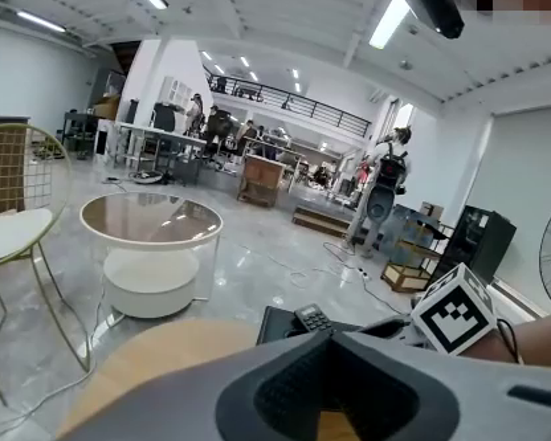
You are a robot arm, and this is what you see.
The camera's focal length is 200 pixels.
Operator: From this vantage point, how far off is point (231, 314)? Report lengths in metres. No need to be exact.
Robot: Point (231, 314) sits about 1.00 m away.
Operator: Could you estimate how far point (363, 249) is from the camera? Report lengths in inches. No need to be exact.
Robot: Around 100 in.
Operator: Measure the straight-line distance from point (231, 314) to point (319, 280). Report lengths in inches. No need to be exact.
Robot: Somewhere around 32 in.
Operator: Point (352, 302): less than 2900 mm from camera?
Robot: Yep.
